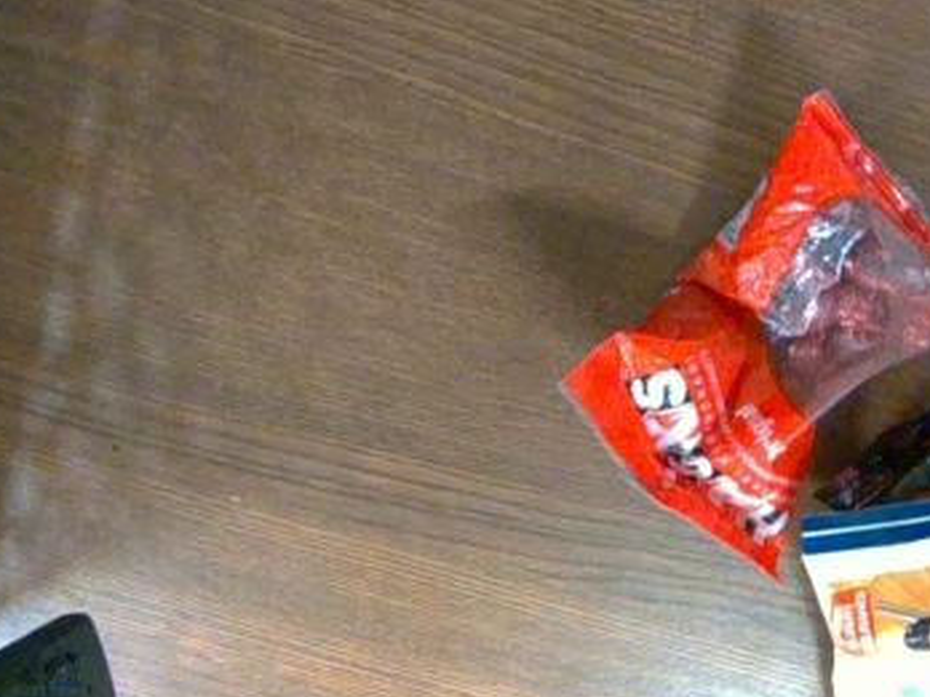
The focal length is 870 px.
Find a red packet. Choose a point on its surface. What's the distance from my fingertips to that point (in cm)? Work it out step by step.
Where the fingertips would meet: at (533, 658), depth ~ 9.5 cm
Red packet: at (808, 327), depth ~ 31.2 cm
Ahead = object depth - fingertip depth = 31.2 - 9.5 = 21.7 cm
Right of the fingertips ~ 9.7 cm
Down from the fingertips ~ -4.3 cm
Total distance = sqrt(ahead**2 + right**2 + down**2) = sqrt(21.7**2 + 9.7**2 + (-4.3)**2) = 24.2 cm
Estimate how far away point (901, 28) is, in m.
0.328
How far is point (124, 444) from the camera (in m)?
0.347
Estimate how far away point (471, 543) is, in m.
0.355
